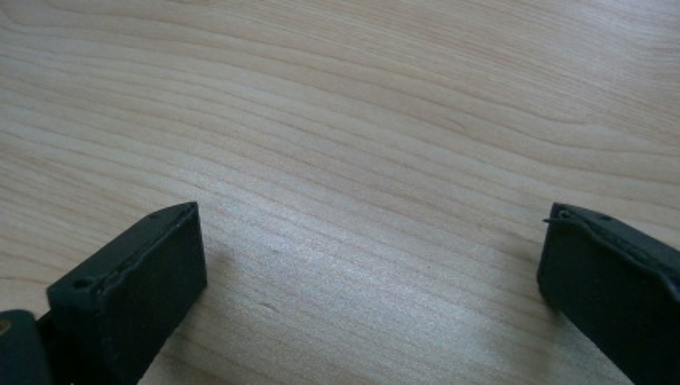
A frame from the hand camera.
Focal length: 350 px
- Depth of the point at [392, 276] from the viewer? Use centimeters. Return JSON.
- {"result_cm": 9.6}
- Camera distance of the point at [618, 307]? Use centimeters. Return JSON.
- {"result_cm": 6.2}
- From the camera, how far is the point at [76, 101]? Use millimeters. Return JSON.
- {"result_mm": 125}
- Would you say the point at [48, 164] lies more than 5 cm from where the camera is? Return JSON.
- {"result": true}
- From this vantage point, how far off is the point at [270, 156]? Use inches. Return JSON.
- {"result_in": 4.5}
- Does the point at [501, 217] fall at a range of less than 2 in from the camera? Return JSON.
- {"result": false}
